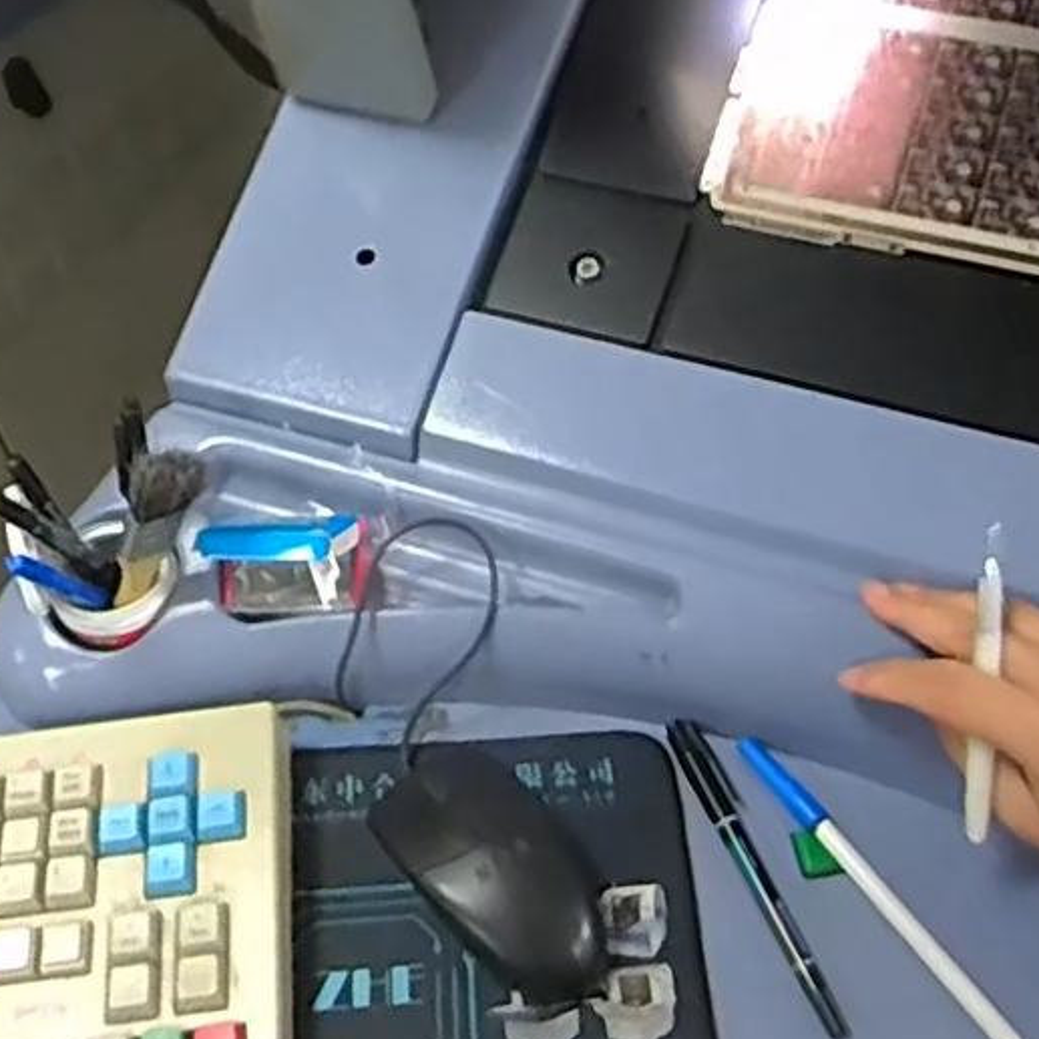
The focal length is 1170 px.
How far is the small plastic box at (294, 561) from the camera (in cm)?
50.1
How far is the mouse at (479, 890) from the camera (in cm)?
46.1
